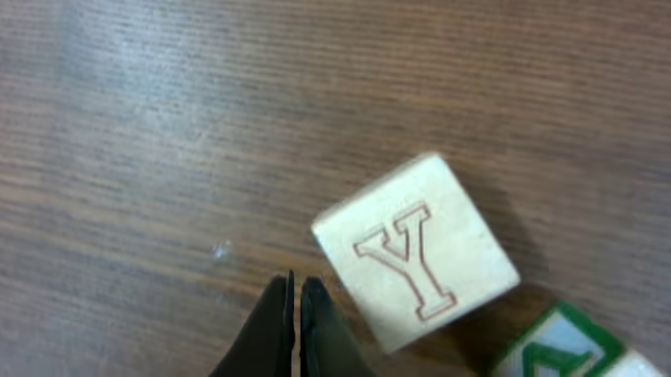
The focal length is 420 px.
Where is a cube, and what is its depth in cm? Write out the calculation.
Location: (411, 248)
Opposite edges: (373, 182), (454, 318)
Span in the image = √((454 − 373)² + (318 − 182)²) = 158 px
True span ≈ 3.0 cm
Depth = focal length × true span ÷ span in the image = 420 × 3.0 ÷ 158 = 8.0 cm
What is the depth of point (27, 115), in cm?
13.7
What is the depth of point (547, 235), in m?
0.106
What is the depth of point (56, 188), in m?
0.133
